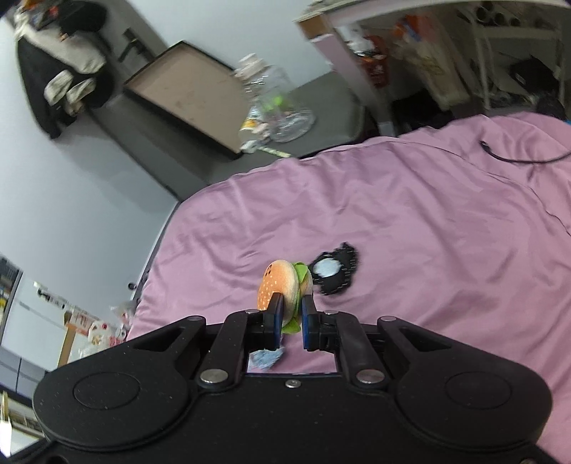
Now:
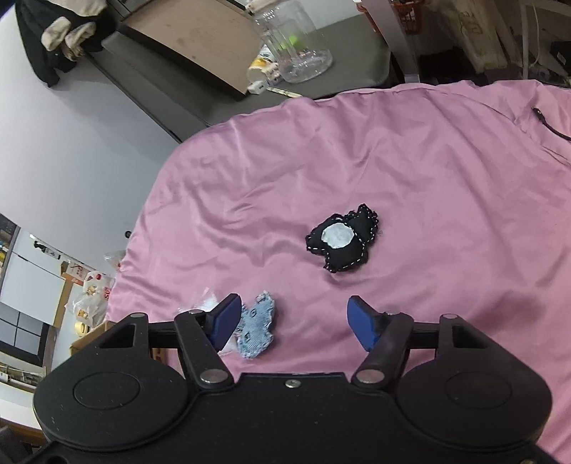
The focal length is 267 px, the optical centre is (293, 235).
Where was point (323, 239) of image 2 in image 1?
[315, 272]
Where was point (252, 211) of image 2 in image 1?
[257, 256]
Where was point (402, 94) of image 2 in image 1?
[371, 149]
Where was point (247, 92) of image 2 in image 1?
[240, 151]
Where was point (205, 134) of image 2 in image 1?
[207, 192]
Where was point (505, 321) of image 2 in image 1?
[463, 312]
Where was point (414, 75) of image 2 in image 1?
[387, 122]
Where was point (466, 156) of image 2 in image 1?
[422, 193]
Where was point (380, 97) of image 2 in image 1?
[354, 153]
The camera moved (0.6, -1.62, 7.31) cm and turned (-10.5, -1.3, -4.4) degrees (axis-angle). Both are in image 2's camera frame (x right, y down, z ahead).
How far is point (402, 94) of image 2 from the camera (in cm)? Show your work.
Match in image 1: (371, 149)
Lens distortion: too large to triangulate
Depth ≈ 27.5 cm
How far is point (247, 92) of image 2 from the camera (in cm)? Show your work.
Match in image 1: (240, 151)
Lens distortion: too large to triangulate
Depth ≈ 59.0 cm
